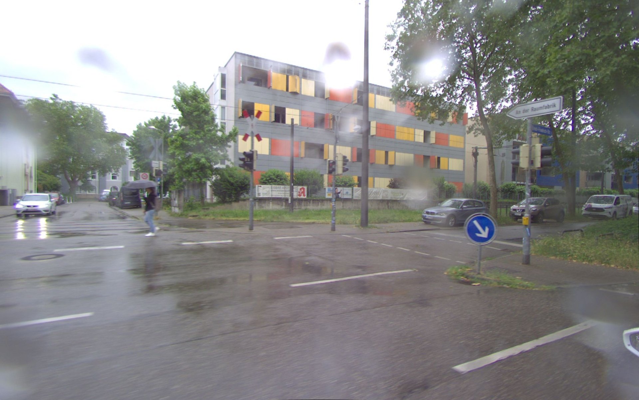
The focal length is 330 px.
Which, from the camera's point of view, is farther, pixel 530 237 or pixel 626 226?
pixel 626 226

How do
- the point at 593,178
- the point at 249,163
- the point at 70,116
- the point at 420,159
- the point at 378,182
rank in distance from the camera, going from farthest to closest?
the point at 70,116, the point at 593,178, the point at 420,159, the point at 378,182, the point at 249,163

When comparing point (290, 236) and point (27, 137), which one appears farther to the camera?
point (27, 137)

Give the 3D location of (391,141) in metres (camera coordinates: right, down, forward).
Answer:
(7.46, -6.27, 35.38)

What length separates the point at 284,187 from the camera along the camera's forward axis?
24.1 m

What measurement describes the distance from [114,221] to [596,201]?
33.3 metres

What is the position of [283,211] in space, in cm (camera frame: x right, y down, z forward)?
(-263, 57, 2224)

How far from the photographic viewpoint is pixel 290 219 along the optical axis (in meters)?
17.7

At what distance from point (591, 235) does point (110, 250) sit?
1368cm

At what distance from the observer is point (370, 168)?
34.1 m

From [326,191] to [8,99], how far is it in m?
41.2

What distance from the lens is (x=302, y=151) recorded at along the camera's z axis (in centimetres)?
2951

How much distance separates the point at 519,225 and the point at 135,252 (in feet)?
75.8

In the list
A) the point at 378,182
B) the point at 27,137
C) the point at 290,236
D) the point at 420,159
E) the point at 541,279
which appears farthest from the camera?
the point at 27,137

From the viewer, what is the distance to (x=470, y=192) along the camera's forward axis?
36.6 metres

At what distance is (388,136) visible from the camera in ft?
116

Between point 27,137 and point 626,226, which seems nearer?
point 626,226

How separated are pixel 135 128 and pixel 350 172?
80.3 ft

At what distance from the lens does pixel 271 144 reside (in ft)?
93.7

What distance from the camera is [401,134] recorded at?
36276 mm

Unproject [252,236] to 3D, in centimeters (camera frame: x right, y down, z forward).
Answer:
(-237, 110, 1117)

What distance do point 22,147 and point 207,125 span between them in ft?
121

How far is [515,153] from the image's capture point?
8680 millimetres
